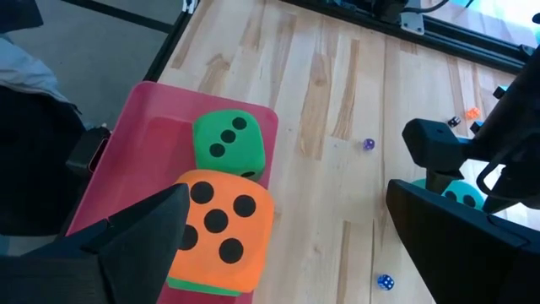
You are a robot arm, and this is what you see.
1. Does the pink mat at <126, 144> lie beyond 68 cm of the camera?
nope
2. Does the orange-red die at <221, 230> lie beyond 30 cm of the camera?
nope
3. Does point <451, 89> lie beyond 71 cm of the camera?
nope
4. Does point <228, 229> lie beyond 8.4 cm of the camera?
yep
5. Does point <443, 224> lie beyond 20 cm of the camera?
nope
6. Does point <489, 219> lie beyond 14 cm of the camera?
nope
